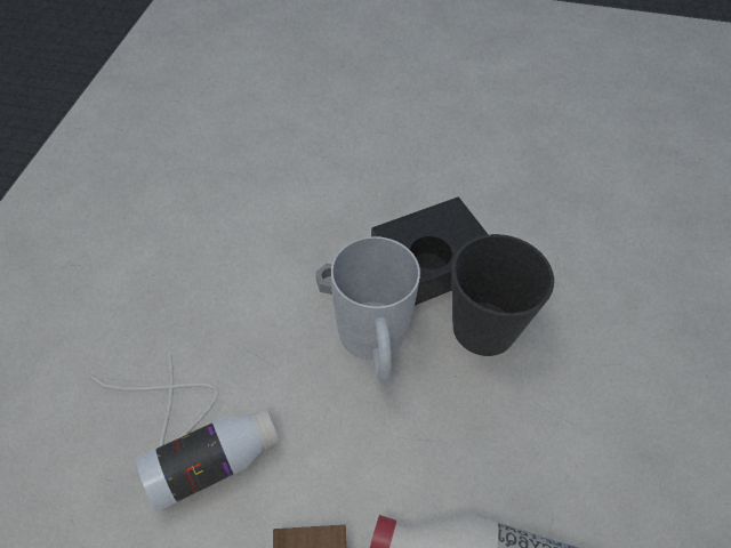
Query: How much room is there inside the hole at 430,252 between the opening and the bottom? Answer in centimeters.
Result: 2.7
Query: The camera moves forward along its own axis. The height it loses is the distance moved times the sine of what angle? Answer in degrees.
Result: 54
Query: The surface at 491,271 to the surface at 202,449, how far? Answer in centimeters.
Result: 28.8
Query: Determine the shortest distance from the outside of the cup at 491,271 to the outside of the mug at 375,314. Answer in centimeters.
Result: 2.7
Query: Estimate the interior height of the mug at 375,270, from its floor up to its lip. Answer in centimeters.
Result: 8.9
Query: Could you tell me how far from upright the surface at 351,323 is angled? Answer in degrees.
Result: 2
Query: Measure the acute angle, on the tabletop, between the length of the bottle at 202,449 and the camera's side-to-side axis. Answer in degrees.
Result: 28
